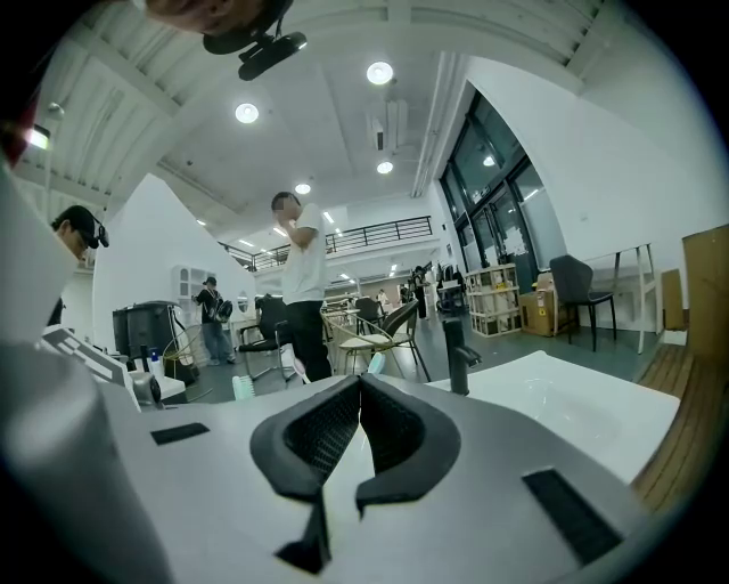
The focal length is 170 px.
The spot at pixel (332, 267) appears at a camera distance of 6.1 meters.
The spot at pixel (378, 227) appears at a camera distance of 5.8 meters.
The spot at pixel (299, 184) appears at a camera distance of 5.2 meters.
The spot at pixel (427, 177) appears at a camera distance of 4.8 meters.
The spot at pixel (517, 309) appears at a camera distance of 1.8 meters.
